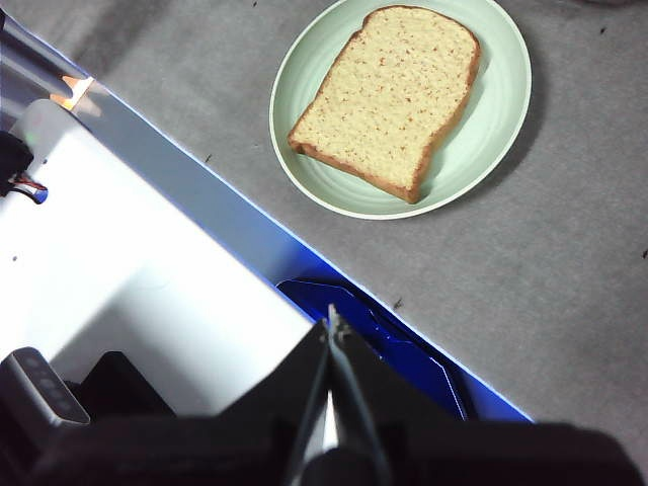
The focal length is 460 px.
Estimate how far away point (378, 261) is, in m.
0.350
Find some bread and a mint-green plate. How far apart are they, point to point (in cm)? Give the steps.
Bread: at (390, 95), depth ≈ 35.3 cm
Mint-green plate: at (496, 123), depth ≈ 33.8 cm
Gap in the image plane ≈ 8.0 cm
Depth gap = 35.3 − 33.8 = 1.5 cm
Straight-line distance = √(gap in the image plane² + depth gap²) = √(8.0² + 1.5²) = 8.1 cm
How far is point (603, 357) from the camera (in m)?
0.288
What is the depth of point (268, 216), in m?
0.389
